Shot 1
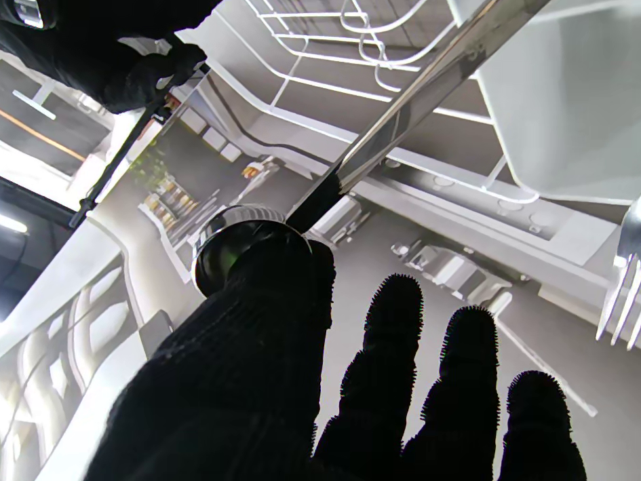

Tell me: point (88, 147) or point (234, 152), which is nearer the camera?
point (234, 152)
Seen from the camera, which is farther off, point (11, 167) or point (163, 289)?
point (11, 167)
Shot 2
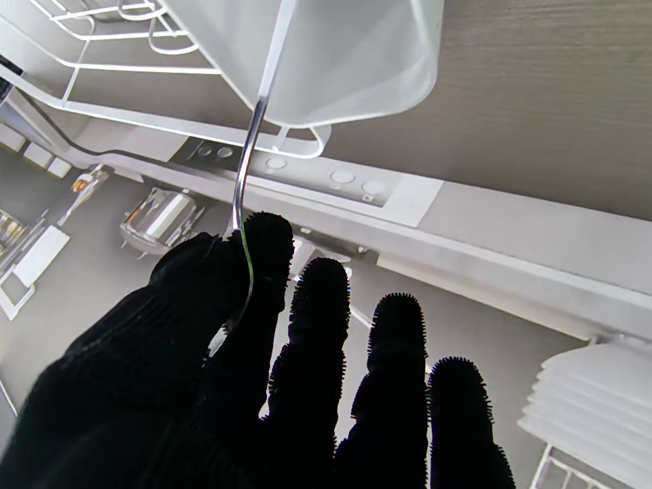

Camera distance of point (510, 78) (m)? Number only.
0.226
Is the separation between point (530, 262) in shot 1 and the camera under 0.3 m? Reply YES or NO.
NO
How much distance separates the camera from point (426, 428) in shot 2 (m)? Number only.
0.114
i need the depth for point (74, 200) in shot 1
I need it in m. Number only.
3.042
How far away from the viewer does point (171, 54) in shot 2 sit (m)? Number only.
0.367
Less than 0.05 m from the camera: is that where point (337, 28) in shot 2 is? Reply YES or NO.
NO
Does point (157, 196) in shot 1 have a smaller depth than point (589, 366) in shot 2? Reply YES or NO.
NO
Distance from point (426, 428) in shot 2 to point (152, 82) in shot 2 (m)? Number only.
0.501
